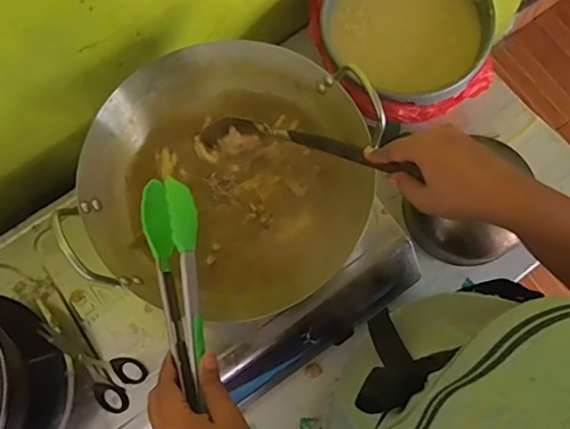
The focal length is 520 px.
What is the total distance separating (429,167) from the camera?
43.3 cm

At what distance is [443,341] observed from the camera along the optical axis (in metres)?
0.427

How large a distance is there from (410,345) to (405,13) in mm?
519

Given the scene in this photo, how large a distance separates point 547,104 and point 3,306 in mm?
1420

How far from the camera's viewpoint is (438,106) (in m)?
0.716

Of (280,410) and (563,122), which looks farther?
(563,122)

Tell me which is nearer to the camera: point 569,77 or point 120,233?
point 120,233

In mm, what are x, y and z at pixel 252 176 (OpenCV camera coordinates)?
(-40, -47, 654)

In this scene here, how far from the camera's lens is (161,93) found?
2.155 feet

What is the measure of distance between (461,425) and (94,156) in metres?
0.522

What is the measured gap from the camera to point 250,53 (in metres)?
0.642

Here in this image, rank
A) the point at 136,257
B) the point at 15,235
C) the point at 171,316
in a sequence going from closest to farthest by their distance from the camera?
the point at 171,316
the point at 136,257
the point at 15,235

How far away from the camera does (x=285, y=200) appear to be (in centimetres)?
63.0

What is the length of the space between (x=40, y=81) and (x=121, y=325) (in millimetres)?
309

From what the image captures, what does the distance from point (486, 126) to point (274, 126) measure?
13.55 inches

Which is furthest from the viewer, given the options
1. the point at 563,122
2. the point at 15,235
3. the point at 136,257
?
the point at 563,122

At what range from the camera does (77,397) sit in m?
0.650

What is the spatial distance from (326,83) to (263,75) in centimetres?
8.1

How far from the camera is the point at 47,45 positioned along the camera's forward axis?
60.8 centimetres

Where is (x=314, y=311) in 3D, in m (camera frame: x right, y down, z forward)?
(0.039, 0.126, 0.671)

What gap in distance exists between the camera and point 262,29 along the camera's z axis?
1.049 m

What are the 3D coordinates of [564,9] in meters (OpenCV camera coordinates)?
(0.818, -0.600, 1.491)

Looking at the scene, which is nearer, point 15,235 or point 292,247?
point 292,247
